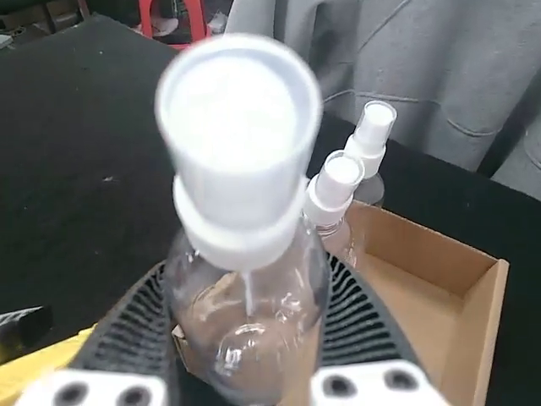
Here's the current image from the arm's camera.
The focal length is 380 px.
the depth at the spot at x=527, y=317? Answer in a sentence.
The distance from the camera to the spot at x=527, y=317 is 28.2cm.

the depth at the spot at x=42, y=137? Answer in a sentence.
The distance from the camera to the spot at x=42, y=137 is 42.0cm.

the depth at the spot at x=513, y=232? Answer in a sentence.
The distance from the camera to the spot at x=513, y=232 is 34.1cm.

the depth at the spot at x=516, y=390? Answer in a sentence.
The distance from the camera to the spot at x=516, y=390 is 24.6cm.

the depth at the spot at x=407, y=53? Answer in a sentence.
The distance from the camera to the spot at x=407, y=53 is 53.6cm.

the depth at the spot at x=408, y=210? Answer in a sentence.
The distance from the camera to the spot at x=408, y=210 is 36.1cm.

